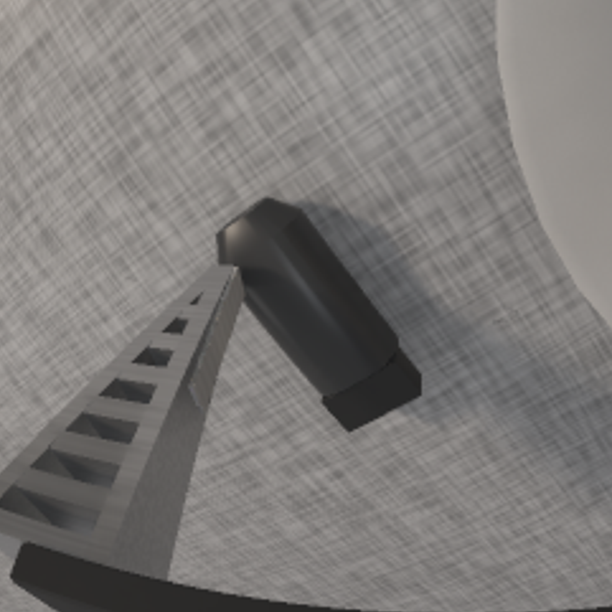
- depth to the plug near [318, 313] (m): 0.116
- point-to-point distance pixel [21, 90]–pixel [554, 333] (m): 0.136
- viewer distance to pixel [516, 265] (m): 0.120
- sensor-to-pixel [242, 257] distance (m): 0.113
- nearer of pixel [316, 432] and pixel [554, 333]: pixel [554, 333]
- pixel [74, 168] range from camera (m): 0.130
